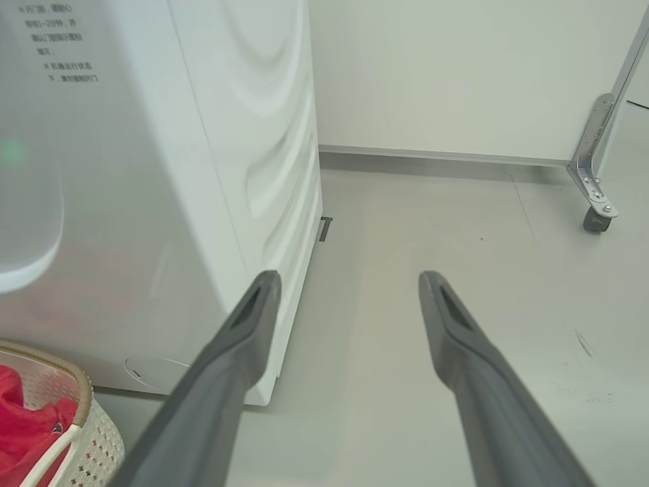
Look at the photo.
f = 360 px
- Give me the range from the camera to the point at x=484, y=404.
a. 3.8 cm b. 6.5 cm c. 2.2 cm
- b.
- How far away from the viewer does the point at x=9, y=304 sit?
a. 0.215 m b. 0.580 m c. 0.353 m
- c.
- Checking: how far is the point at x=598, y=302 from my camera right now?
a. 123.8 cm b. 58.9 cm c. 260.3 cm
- b.
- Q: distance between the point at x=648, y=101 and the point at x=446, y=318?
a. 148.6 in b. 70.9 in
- b.
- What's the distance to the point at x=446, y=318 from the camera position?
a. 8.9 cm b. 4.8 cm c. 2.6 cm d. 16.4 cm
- a.
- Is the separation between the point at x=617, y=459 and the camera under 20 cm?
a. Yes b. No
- b.
